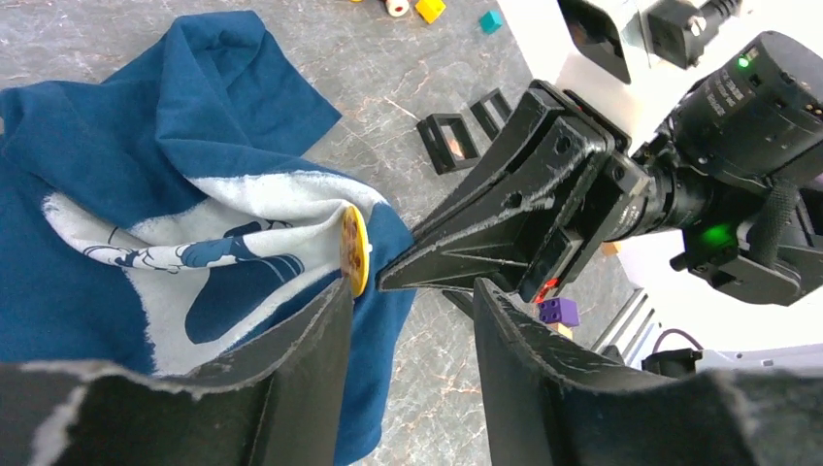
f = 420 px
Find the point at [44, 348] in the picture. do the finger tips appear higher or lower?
higher
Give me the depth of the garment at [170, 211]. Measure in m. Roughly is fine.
0.28 m
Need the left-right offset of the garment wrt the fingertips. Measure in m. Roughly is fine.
left: 0.16 m
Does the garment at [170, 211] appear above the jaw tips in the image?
yes
